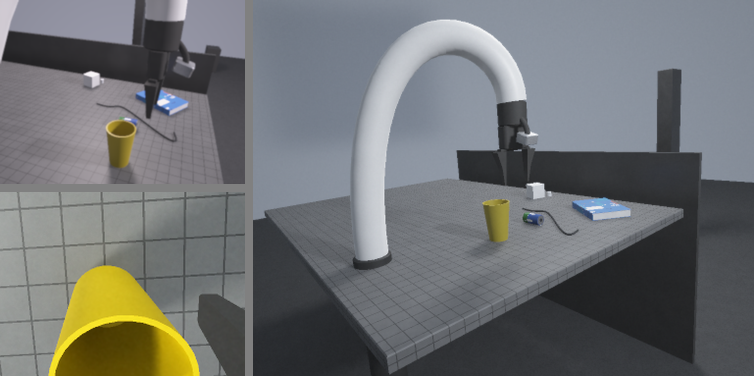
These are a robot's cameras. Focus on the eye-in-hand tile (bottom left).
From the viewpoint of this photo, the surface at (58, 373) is 19.7 centimetres away.
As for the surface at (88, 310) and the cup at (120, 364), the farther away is the cup at (120, 364).
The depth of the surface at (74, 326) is 18.4 centimetres.
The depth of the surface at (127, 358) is 25.7 centimetres.
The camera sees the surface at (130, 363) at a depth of 25.2 centimetres.
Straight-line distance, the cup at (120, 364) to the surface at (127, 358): 0.6 centimetres.
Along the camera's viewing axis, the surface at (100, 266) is 27.5 centimetres out.
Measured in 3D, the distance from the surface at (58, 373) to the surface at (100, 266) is 10.0 centimetres.
